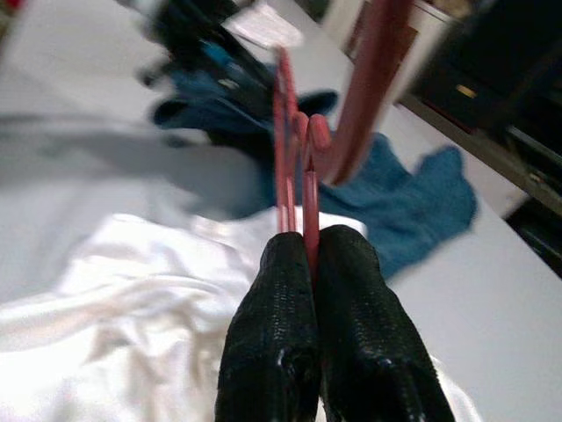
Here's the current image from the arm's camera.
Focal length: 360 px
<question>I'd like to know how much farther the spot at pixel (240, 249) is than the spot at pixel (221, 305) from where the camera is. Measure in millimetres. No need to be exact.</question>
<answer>67</answer>
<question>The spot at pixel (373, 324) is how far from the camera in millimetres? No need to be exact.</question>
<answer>59</answer>
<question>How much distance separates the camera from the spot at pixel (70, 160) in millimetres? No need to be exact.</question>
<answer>297</answer>
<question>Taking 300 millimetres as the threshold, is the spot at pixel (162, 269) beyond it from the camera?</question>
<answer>No.</answer>
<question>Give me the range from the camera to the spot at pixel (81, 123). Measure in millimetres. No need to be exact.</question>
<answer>334</answer>
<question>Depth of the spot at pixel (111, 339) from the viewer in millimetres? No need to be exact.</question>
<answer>175</answer>
